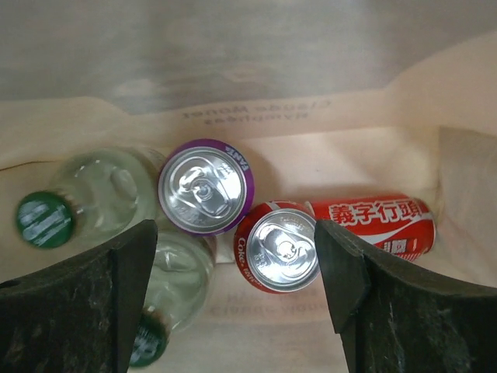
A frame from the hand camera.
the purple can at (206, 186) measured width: 5.7 cm.
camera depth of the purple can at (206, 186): 18.5 cm.
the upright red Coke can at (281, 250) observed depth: 19.8 cm.
